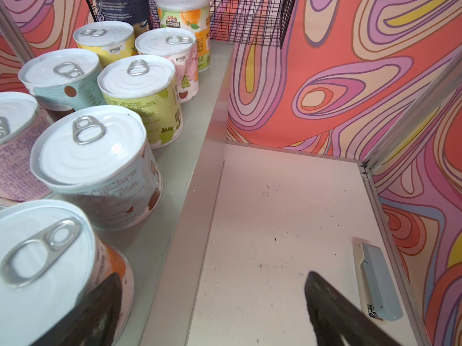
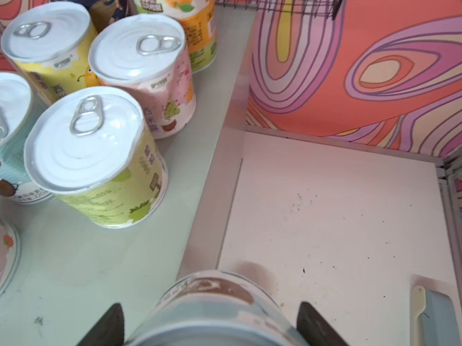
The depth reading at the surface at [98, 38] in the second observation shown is 18.2 cm.
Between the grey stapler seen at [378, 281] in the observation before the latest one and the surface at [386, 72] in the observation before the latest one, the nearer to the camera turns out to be the grey stapler seen at [378, 281] in the observation before the latest one.
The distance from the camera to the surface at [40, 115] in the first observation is 14.5 cm.
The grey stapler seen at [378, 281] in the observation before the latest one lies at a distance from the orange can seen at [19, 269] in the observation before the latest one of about 56.6 cm.
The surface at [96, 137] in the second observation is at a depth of 13.9 cm.
